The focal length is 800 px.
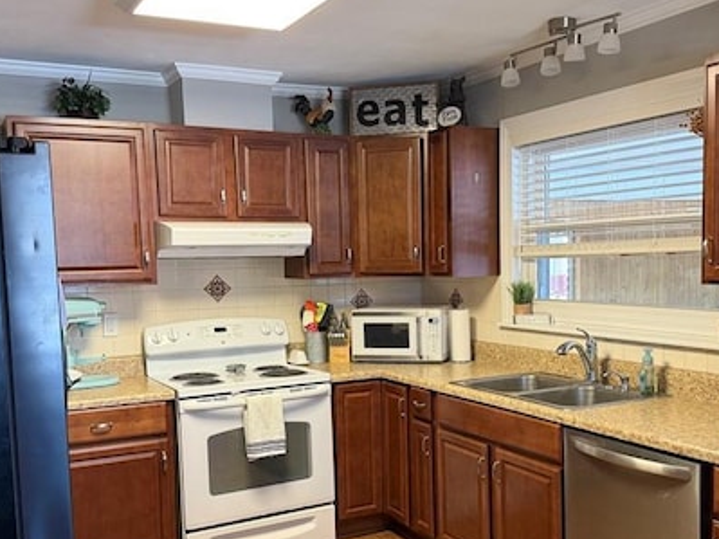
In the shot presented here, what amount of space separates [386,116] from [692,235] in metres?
1.84

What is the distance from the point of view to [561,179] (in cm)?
389

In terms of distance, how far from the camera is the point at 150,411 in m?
3.56

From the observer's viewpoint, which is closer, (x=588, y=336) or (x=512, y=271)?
(x=588, y=336)

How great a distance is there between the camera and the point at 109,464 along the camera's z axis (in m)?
3.47

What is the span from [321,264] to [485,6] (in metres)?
1.66

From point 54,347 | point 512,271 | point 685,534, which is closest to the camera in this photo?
point 54,347

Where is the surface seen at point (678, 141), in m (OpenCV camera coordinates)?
(1.29, -0.51, 3.25)

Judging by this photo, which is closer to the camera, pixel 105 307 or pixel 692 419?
pixel 692 419

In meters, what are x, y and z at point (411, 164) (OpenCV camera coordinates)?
(0.28, -0.55, 4.30)

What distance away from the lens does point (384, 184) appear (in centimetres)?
434

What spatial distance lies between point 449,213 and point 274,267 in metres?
1.04

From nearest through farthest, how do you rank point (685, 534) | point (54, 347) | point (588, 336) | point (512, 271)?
1. point (54, 347)
2. point (685, 534)
3. point (588, 336)
4. point (512, 271)

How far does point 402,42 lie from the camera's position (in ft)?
12.0

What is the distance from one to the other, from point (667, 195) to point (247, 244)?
6.40 ft

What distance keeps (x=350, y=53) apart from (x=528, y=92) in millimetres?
891

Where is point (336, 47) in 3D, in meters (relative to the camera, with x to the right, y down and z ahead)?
(-0.10, -0.99, 3.72)

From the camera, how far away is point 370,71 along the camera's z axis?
4.21 meters

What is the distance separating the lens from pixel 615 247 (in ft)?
11.6

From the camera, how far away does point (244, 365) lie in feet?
14.1

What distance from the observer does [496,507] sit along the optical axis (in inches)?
127

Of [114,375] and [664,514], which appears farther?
[114,375]

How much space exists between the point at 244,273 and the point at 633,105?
220 cm
